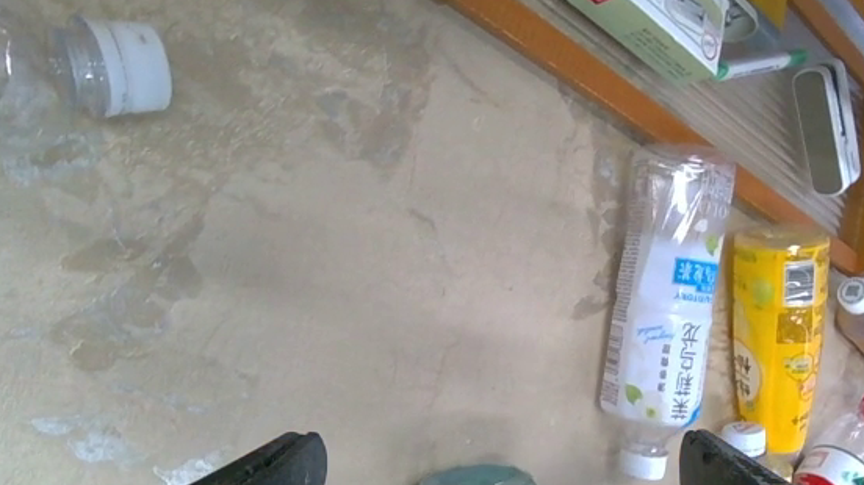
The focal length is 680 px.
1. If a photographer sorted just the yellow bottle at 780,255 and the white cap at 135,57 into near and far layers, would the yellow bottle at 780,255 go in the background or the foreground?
The background
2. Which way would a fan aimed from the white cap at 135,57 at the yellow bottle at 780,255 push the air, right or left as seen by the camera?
Right
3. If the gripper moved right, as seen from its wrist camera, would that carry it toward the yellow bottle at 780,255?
Yes
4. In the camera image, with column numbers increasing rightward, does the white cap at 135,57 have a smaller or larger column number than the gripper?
Smaller
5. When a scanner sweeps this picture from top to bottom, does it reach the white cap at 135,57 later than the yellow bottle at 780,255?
No
